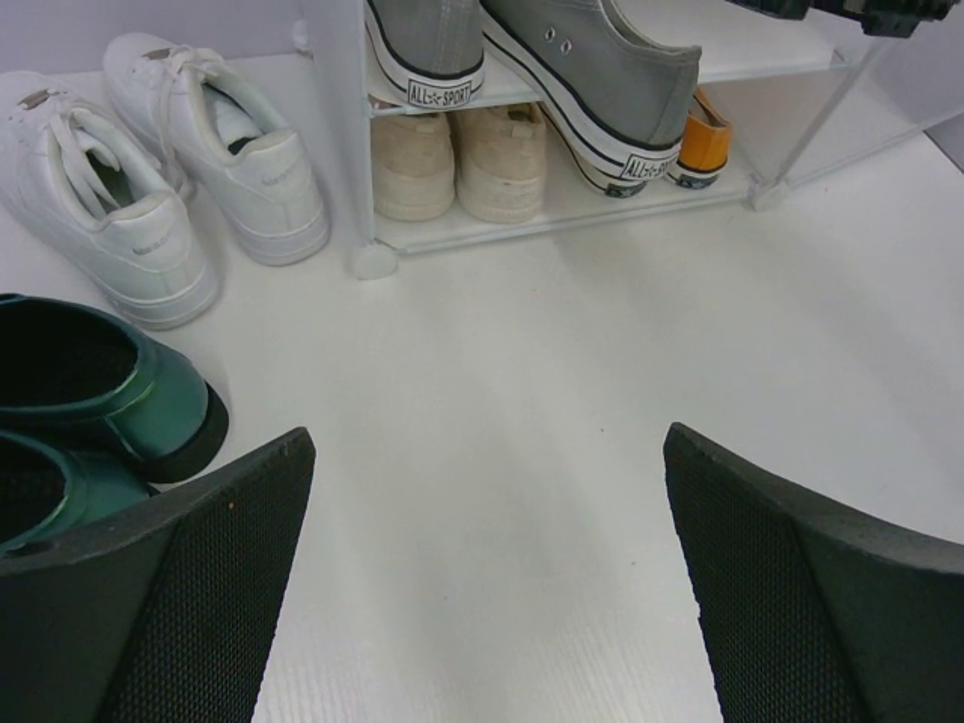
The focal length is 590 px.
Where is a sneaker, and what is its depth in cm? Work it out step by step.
Position in the image: (427, 41)
Edge pixels: (375, 54), (482, 54)
Size in pixels = 482 − 375 = 107 px
True size ≈ 6.6 cm
Distance = focal length × true size / size in pixels = 590 × 6.6 / 107 = 36.4 cm
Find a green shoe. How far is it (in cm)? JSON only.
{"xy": [85, 383], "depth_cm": 36.7}
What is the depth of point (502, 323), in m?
0.490
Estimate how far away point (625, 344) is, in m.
0.497
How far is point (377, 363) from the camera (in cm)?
45.7
